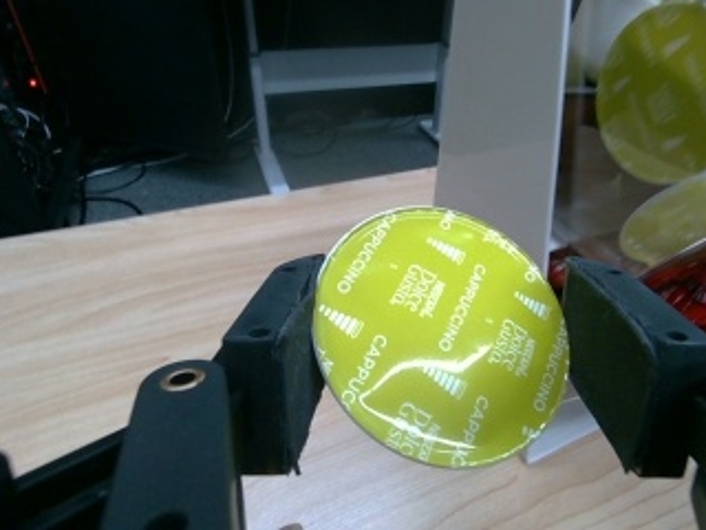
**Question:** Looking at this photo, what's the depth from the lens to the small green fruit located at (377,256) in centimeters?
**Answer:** Not in the image

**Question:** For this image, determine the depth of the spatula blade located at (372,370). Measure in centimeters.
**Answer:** Not in frame

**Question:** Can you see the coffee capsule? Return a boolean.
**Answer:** True

